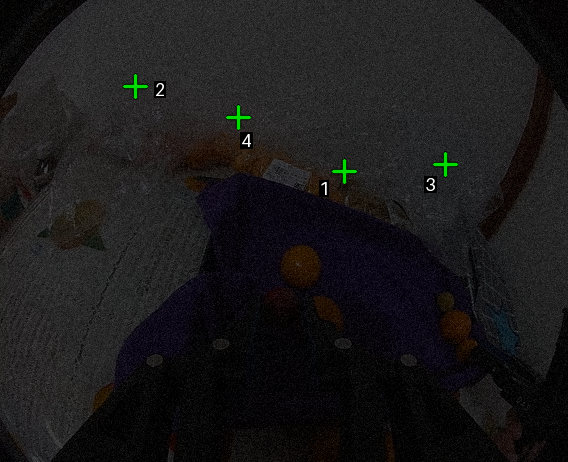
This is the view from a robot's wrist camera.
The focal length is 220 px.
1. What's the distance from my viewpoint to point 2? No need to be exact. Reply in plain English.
The camera depth at point 2 is 12cm.
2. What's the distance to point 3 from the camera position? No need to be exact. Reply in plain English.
The camera depth at point 3 is 24cm.
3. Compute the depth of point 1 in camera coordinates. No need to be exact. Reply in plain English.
Point 1 is at a depth of 32cm.
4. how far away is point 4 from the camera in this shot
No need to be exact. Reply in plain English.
By my estimate, point 4 is 32cm from the camera.
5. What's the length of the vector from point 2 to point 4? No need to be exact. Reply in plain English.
Measured point to point, point 2 and point 4 are 22cm apart.
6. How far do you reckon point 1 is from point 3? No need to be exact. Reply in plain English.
The distance of point 1 from point 3 is about 17cm.
